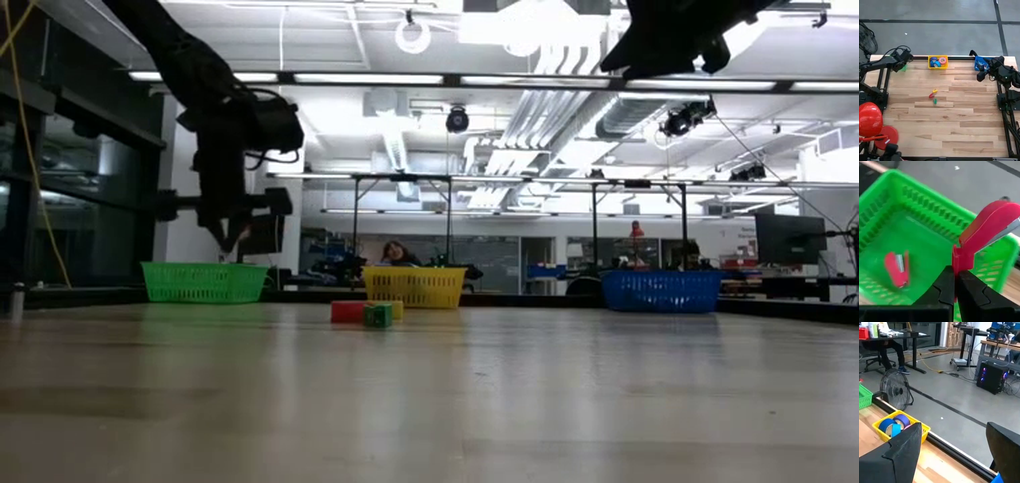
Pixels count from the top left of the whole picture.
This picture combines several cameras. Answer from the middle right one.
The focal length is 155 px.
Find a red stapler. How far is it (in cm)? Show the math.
Location: (990, 223)
Endpoints: (951, 261), (1016, 203)
Span in the image = √((1016 - 951)² + (261 - 203)²) = 87 px
True span ≈ 4.7 cm
Depth = focal length × true span / span in the image = 155 × 4.7 / 87 = 8.4 cm
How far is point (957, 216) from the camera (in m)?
0.16
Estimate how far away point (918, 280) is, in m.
0.18
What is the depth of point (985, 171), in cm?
115.3
